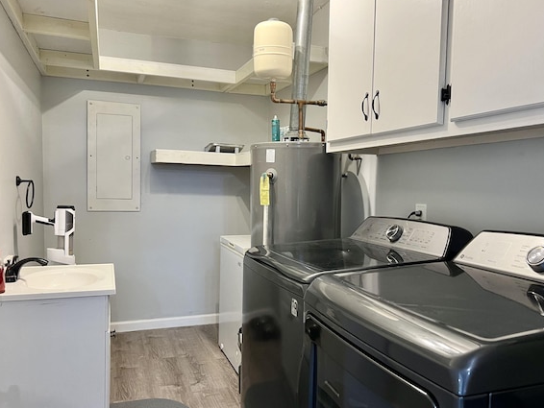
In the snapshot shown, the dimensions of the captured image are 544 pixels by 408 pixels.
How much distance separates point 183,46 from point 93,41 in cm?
127

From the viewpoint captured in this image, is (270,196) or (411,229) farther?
(270,196)

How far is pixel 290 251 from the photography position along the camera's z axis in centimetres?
171

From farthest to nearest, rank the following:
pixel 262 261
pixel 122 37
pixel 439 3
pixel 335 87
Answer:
1. pixel 122 37
2. pixel 335 87
3. pixel 262 261
4. pixel 439 3

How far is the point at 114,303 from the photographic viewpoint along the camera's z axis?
367 cm

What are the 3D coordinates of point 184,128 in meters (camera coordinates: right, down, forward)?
(-0.77, -0.66, 3.77)

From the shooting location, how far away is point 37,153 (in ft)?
10.3

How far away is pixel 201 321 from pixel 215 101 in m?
1.99

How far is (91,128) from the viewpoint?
3517 mm

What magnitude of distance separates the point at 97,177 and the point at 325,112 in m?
1.95

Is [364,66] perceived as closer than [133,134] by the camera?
Yes

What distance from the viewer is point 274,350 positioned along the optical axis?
59.1 inches

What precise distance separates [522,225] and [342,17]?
1.14 m

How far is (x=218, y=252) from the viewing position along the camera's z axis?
3924mm

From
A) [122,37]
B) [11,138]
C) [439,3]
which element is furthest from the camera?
[122,37]

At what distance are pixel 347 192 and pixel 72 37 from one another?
6.11 feet

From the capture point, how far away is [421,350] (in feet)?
2.46

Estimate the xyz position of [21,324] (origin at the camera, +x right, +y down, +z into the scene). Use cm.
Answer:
(-105, 51, 182)

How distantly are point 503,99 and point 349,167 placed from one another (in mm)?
1381

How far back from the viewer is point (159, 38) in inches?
142

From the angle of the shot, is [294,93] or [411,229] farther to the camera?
[294,93]

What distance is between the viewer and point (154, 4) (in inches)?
116

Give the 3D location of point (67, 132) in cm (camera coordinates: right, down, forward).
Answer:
(-162, -57, 347)
